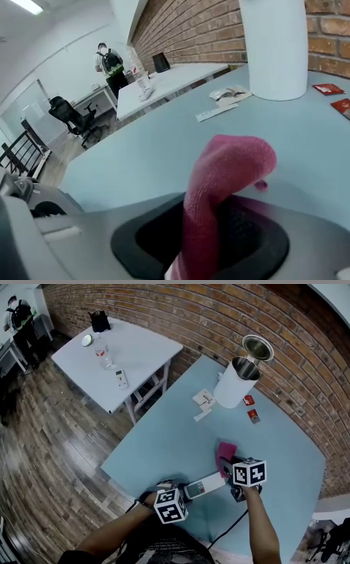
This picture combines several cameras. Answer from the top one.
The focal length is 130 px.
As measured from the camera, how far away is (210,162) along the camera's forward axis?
3.82 inches

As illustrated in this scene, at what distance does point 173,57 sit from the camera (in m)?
1.149

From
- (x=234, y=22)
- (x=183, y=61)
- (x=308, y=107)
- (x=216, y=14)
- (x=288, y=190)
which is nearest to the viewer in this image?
(x=288, y=190)

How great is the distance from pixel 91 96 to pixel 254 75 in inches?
145.13

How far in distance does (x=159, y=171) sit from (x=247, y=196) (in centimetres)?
13.1

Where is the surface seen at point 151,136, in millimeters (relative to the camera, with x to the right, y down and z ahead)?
(-53, -7, 292)

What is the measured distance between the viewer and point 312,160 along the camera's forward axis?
104mm

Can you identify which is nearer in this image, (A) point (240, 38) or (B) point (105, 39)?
(A) point (240, 38)

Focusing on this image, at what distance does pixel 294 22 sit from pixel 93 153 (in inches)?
20.82

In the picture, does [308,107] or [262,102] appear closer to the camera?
[308,107]

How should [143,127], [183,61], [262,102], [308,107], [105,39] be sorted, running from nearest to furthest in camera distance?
[308,107] < [262,102] < [143,127] < [183,61] < [105,39]

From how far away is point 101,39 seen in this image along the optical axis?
2623mm

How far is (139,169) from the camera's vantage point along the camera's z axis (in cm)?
22.7

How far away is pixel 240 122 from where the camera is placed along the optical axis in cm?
20.9

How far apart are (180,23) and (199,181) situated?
41.83 inches

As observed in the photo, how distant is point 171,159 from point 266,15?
0.935ft

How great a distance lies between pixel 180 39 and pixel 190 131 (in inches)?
38.09

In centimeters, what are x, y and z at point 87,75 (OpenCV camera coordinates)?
(-228.2, -153.2, 289.7)

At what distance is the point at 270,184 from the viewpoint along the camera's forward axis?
0.117 m

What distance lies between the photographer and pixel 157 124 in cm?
32.4

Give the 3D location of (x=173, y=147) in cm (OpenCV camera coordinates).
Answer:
(-0.2, 1.4, 23.3)

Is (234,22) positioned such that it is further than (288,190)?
Yes

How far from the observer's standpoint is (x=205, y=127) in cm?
23.7
